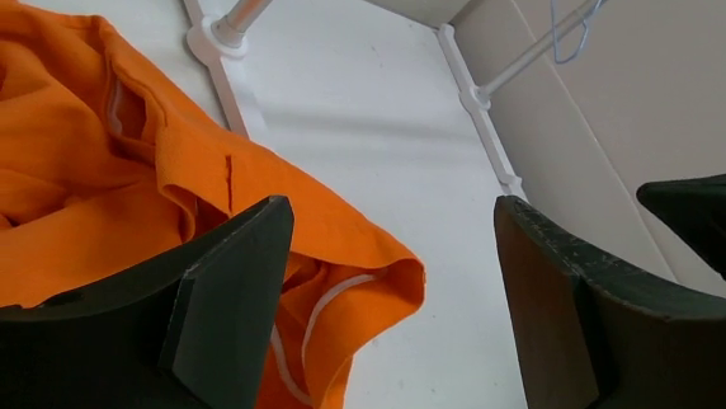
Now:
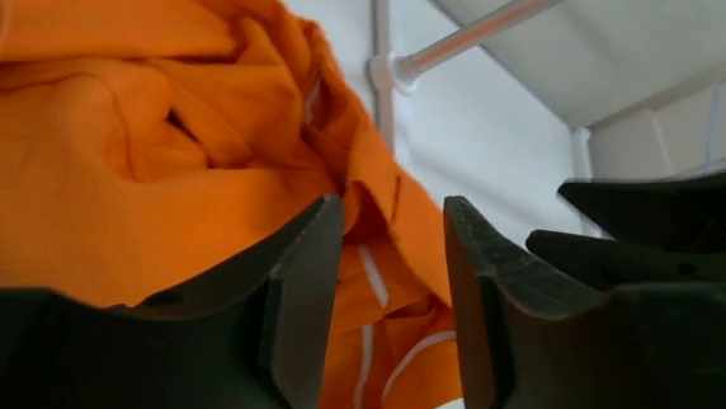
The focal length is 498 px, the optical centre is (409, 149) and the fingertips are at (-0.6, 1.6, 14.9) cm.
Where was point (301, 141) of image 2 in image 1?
[116, 157]
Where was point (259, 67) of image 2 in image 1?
[26, 96]
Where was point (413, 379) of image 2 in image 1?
[321, 336]
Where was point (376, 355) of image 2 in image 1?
[283, 329]
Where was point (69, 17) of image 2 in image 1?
out of view
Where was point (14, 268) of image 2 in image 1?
out of view
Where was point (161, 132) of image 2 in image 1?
out of view
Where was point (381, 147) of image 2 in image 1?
[197, 134]
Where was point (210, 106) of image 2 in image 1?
out of view
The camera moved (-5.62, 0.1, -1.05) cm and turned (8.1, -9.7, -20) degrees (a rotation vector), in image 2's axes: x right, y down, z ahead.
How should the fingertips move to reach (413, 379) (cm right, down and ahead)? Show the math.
In image 1: (321, 336)
Lens distortion: small
With the camera's turn undone = (321, 336) rotated by (-8.1, 9.7, 20) degrees = (329, 384)
Disparity in x = 329 − 413 = -84 px
Pixels from centre = 329 − 409 = -80 px
Depth = (focal length × move right − pixels from centre × move ahead) / disparity = (498 × (-5.62) − (-80) × (-1.05)) / (-84) = (-2798.76 − 84) / (-84) = -2882.76 / (-84) = 34.3 cm
Right of the camera = (x − centre x) × depth / focal length = (413 − 409) × 34.3 / 498 = 0.3 cm
Down from the camera = (y − centre y) × depth / focal length = (379 − 149) × 34.3 / 498 = 15.8 cm
From the fingertips = (right, down, depth) − fingertips = (0.3, 15.8, 34.3) − (-0.6, 1.6, 14.9) = (0.9, 14.2, 19.4) cm
Between the fingers? no
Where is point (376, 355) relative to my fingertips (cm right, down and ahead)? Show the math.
In image 1: (283, 329)
Lens distortion: small
With the camera's turn undone = (283, 329) rotated by (-8.1, 9.7, 20) degrees = (297, 361)
Disparity in x = 297 − 376 = -79 px
Pixels from centre = 297 − 409 = -112 px
Depth = (focal length × move right − pixels from centre × move ahead) / disparity = (498 × (-5.62) − (-112) × (-1.05)) / (-79) = (-2798.76 − 117.6) / (-79) = -2916.36 / (-79) = 36.9 cm
Right of the camera = (x − centre x) × depth / focal length = (376 − 409) × 36.9 / 498 = -2.4 cm
Down from the camera = (y − centre y) × depth / focal length = (355 − 149) × 36.9 / 498 = 15.3 cm
From the fingertips = (right, down, depth) − fingertips = (-2.4, 15.3, 36.9) − (-0.6, 1.6, 14.9) = (-1.8, 13.7, 22.0) cm
Between the fingers? no
